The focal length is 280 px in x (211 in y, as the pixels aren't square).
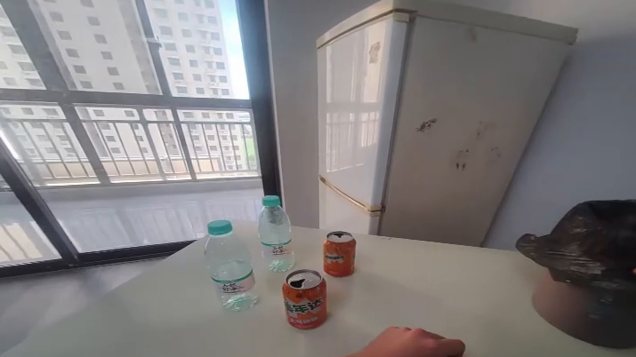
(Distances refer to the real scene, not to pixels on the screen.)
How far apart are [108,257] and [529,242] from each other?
193.2 centimetres

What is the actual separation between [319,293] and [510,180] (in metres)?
0.892

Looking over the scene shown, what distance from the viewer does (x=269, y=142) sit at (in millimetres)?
1709

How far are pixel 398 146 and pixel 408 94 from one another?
0.158 metres

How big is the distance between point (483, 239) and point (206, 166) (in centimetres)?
295.0

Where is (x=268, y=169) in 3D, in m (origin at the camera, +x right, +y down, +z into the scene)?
(-0.297, -0.056, 1.798)

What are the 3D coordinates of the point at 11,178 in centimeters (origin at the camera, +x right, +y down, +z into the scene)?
(-154.6, 2.5, 161.1)

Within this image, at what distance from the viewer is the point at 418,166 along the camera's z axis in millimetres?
788

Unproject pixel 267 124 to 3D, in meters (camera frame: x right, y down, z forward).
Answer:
(-0.263, -0.373, 1.654)

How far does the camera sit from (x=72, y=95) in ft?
7.834

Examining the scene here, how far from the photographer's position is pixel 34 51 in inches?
85.64

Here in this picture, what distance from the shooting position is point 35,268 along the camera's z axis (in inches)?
72.53

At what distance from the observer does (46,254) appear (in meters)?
4.299

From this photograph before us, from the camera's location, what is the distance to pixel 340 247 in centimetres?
50.6

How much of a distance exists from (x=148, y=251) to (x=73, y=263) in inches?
32.72

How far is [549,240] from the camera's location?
0.383 metres

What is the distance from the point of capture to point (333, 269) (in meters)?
0.520

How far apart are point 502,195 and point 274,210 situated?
84.5 centimetres
